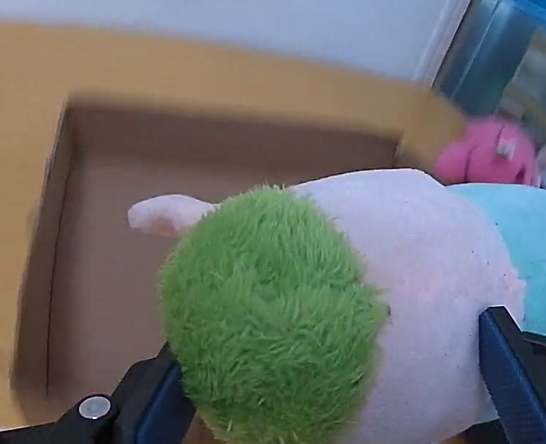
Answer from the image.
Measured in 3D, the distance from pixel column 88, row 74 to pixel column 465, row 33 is 1000 millimetres.
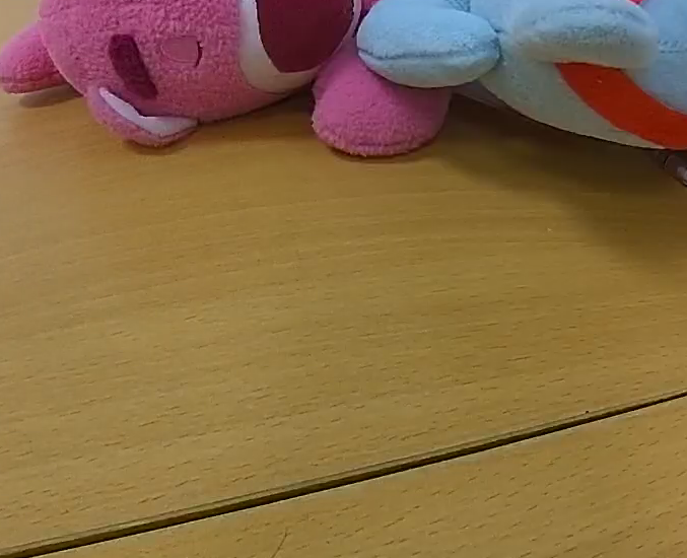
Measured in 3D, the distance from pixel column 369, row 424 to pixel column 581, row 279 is 100 millimetres.
